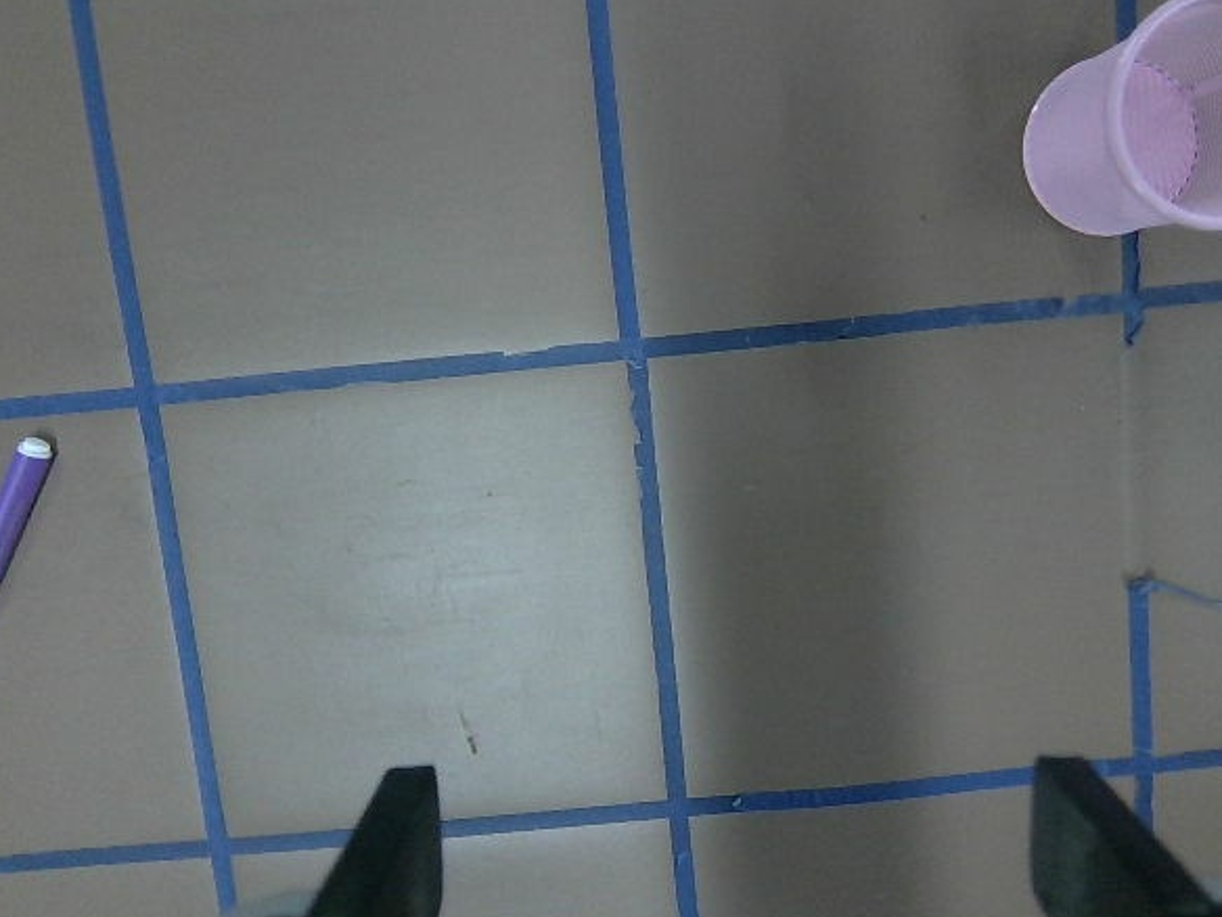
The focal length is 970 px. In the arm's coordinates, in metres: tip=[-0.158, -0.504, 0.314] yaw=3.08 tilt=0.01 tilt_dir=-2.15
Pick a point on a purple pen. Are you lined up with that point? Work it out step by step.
Purple pen: pixel (32, 459)
Going straight down, the gripper lands at: (679, 483)
Offset right in the image ≈ -0.317 m
Offset up in the image ≈ 0.020 m
Image right, in the arm's axes = (cos(yaw), sin(yaw)) = (cos(3.08), sin(3.08)) = (-0.998, 0.062)
Image up, in the arm's axes = (-sin(yaw), cos(yaw)) = (-0.062, -0.998)
Move = offset right × image right + offset up × image up = -0.317 × (-0.998, 0.062) + 0.020 × (-0.062, -0.998) = (0.315, -0.040) m
Target = tip + move = (-0.158, -0.504) + (0.315, -0.040) = (0.157, -0.544) m
Distance to move = √(0.315² + (-0.040)²) = 0.318 m
Lined up (within 0.02 m)? 0.318 ≥ 0.02, so no
